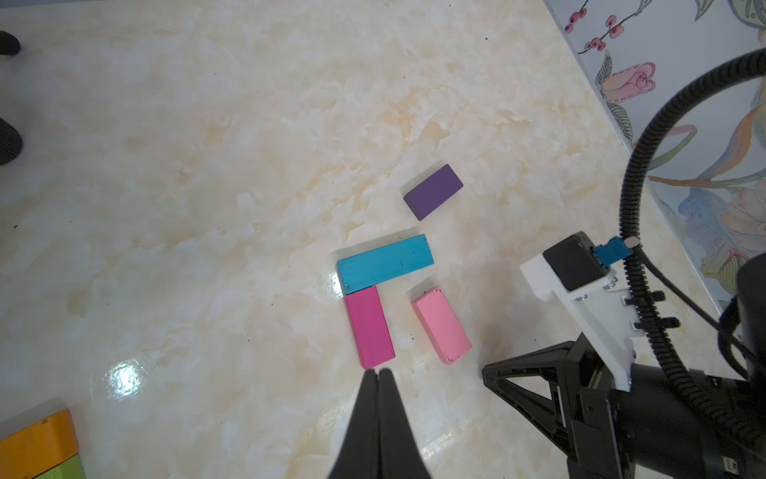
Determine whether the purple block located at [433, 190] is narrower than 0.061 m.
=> yep
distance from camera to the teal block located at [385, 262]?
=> 24.9 cm
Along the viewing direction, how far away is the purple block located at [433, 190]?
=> 27.9 cm
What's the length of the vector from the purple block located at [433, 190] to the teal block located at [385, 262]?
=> 8.9 cm
